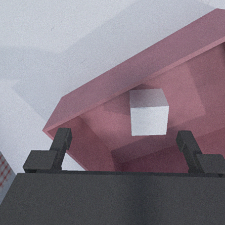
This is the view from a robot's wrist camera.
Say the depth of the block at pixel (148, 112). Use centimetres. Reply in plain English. It's about 20.4 cm away.
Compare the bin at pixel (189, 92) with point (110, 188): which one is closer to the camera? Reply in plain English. It's point (110, 188).
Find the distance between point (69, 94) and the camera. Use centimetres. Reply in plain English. 24.3 cm or so.
